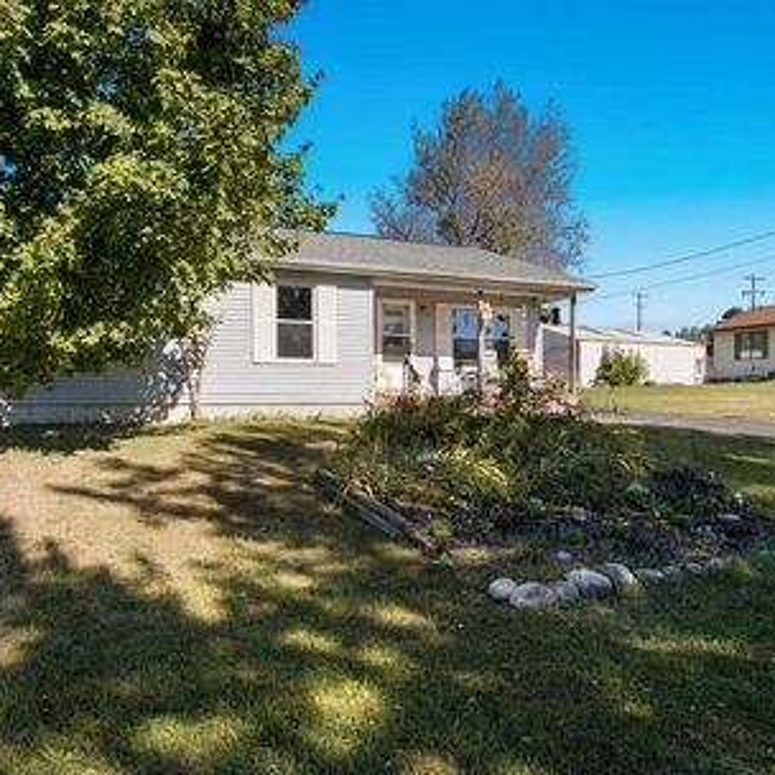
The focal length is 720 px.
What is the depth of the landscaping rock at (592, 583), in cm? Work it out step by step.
Endpoints: (569, 582), (609, 578)
True size: about 22.8 cm
Size in the image = sqrt((609 - 569)^2 + (582 - 578)^2) = 40 px
Distance from the camera = focal length * true size / size in the image = 720 * 22.8 / 40 = 410.4 cm
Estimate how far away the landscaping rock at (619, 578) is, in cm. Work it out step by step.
Endpoints: (606, 562), (632, 594)
True size: about 23.4 cm
Size in the image = sqrt((632 - 606)^2 + (594 - 562)^2) = 41 px
Distance from the camera = focal length * true size / size in the image = 720 * 23.4 / 41 = 410.9 cm
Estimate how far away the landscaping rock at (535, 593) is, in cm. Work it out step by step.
Endpoints: (509, 598), (556, 597)
True size: about 25.0 cm
Size in the image = sqrt((556 - 509)^2 + (598 - 597)^2) = 47 px
Distance from the camera = focal length * true size / size in the image = 720 * 25.0 / 47 = 383.0 cm
